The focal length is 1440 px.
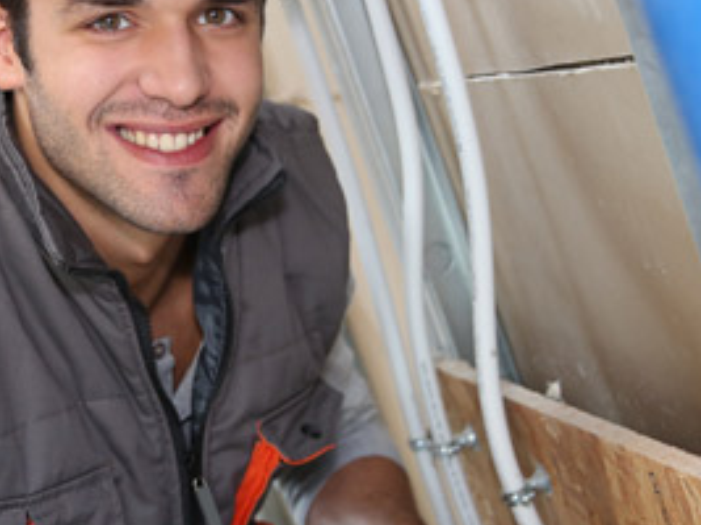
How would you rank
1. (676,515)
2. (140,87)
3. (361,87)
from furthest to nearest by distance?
(361,87) > (140,87) > (676,515)

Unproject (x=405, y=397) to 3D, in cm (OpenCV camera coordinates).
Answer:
(5, 13, 141)

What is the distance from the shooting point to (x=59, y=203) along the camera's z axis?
125 cm

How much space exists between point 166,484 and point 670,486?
0.49 metres

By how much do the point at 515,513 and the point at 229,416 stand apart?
29 cm

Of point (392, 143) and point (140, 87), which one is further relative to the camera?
point (392, 143)

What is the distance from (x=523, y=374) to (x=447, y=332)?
86 mm

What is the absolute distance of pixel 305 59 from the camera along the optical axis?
140 cm

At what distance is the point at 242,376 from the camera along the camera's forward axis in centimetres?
138

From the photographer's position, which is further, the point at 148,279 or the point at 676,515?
the point at 148,279

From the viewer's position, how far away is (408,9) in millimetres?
1344

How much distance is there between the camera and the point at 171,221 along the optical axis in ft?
4.09

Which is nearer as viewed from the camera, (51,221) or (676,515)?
(676,515)

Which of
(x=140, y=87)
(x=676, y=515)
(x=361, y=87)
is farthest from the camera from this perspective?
(x=361, y=87)

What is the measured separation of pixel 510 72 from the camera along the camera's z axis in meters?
1.20

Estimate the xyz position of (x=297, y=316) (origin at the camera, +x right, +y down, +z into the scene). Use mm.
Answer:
(-54, 55, 1464)

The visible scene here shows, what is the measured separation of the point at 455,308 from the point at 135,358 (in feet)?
1.14

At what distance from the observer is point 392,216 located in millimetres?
1512

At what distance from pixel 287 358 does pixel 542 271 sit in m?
0.26

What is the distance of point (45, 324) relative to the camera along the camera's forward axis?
125 cm

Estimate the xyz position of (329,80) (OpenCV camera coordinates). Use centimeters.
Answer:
(-2, -18, 146)

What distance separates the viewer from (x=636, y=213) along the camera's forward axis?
111cm

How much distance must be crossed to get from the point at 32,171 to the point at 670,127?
643 mm
